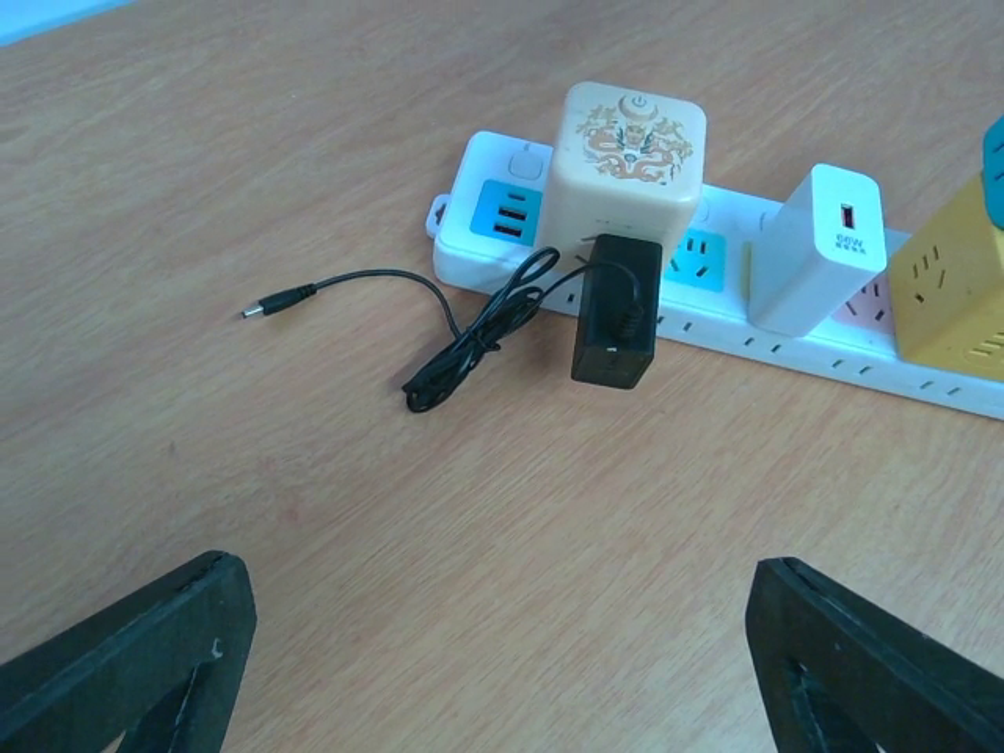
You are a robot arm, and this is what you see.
Which of the two gets the smaller horizontal pixel coordinate, the white charger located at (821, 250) or the cream cube adapter located at (625, 176)?
The cream cube adapter.
So that the arms' paths don't cross, which object should the right-hand arm in the image handle, the white charger or the cream cube adapter located at (625, 176)?
The white charger.
Counting objects from the left edge of the photo, would the small black adapter located at (615, 338) be counted before the yellow cube adapter located at (946, 273)?
Yes.
Suppose the small black adapter located at (615, 338) gets carried past the yellow cube adapter located at (946, 273) to its far side. Would it go left or right across the image?
Right.
